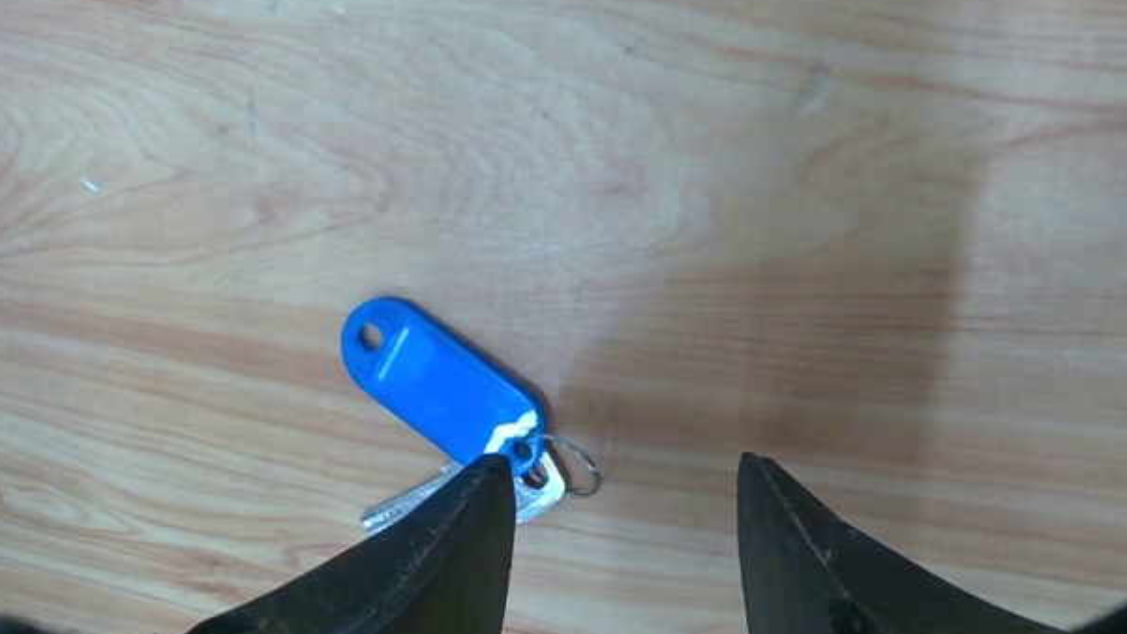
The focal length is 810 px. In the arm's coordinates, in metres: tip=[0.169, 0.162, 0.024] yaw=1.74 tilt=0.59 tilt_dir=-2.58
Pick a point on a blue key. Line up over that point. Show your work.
Blue key: at (426, 376)
Where the gripper would land: (615, 438)
Offset right in the picture ≈ -0.037 m
Offset up in the picture ≈ 0.012 m
Picture right, in the arm's axes = (cos(yaw), sin(yaw)) = (cos(1.74), sin(1.74)) = (-0.168, 0.986)
Picture up, in the arm's axes = (-sin(yaw), cos(yaw)) = (-0.986, -0.168)
Move = offset right × picture right + offset up × picture up = -0.037 × (-0.168, 0.986) + 0.012 × (-0.986, -0.168) = (-0.006, -0.038) m
Goal = tip + move = (0.169, 0.162) + (-0.006, -0.038) = (0.163, 0.124) m
Distance to move = √((-0.006)² + (-0.038)²) = 0.038 m
Lined up already (within 0.02 m)? 0.038 ≥ 0.02, so no
